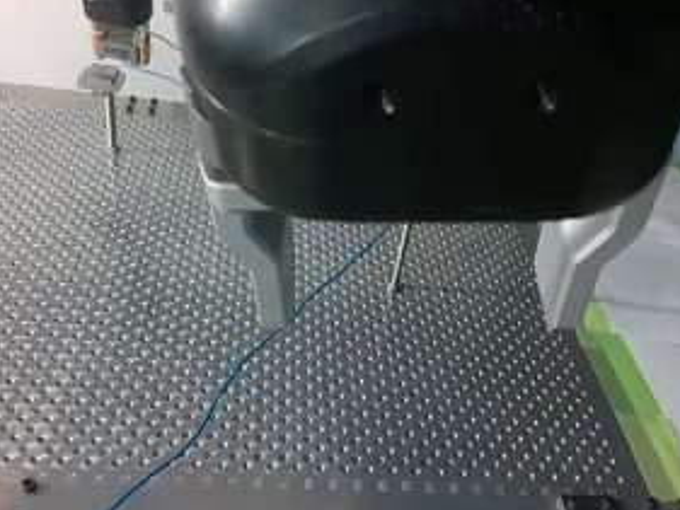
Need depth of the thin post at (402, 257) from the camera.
30.6 inches.
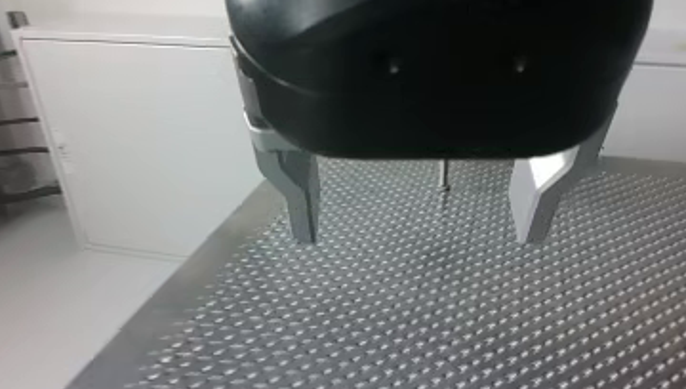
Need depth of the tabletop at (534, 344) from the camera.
19.7 inches.
